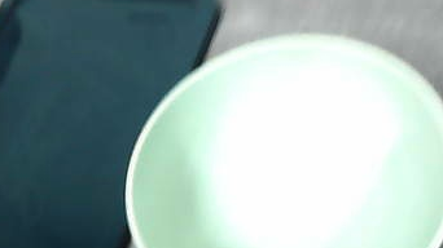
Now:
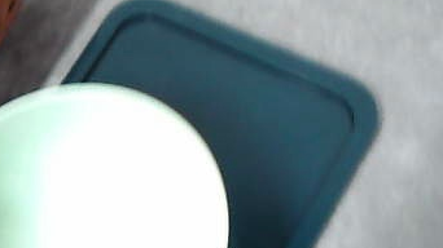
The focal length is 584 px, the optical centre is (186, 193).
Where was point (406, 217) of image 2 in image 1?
hidden
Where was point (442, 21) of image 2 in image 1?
out of view
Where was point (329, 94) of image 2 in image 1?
out of view
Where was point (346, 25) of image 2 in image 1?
out of view
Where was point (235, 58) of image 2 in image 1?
out of view
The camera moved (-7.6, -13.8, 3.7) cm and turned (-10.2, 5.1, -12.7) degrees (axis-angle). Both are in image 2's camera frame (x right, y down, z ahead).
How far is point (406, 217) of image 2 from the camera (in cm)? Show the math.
Same point in image 1: hidden, so can't triangulate
Estimated depth ≈ 28.6 cm
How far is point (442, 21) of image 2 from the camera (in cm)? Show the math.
Same point in image 1: out of view, so can't triangulate
Estimated depth ≈ 31.7 cm
